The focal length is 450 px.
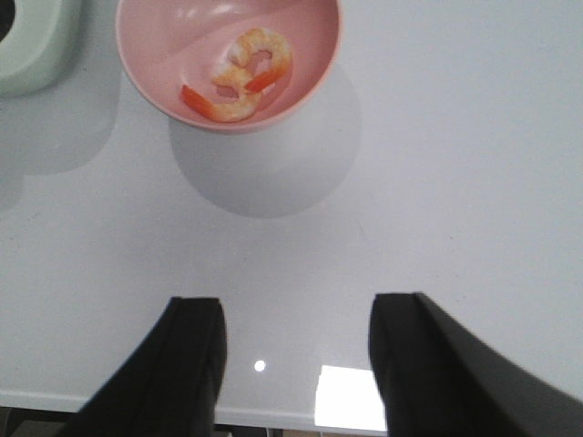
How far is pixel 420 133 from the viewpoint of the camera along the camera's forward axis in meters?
0.32

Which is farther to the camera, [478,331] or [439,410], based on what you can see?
[478,331]

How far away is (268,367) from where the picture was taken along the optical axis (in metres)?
0.29

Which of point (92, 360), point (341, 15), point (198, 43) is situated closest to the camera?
point (341, 15)

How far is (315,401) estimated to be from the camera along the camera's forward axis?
28.8 cm

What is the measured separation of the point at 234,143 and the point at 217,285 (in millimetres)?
99

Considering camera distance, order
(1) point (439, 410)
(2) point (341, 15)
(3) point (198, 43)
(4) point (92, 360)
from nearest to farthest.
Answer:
(1) point (439, 410)
(2) point (341, 15)
(4) point (92, 360)
(3) point (198, 43)

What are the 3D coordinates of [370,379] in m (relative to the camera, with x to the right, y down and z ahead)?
(0.052, 0.110, 0.289)

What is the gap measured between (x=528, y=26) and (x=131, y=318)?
1.144 ft

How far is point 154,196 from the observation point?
311 millimetres

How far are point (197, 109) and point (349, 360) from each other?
192 mm

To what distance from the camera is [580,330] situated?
0.29 metres

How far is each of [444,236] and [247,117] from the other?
15.6 centimetres

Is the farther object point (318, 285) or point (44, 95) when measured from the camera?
point (44, 95)

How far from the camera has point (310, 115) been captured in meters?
0.32

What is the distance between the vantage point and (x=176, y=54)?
30.9cm

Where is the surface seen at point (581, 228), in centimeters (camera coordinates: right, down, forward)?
(19.8, 1.4, 30.6)

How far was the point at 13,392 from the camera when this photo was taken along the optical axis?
11.43 inches

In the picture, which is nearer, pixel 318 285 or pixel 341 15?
pixel 341 15

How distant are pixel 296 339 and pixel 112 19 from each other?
0.27m

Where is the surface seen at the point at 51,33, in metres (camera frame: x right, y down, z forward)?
(-0.140, -0.103, 0.267)

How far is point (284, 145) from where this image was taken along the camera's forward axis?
317 millimetres

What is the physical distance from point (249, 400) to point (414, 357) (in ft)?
0.74
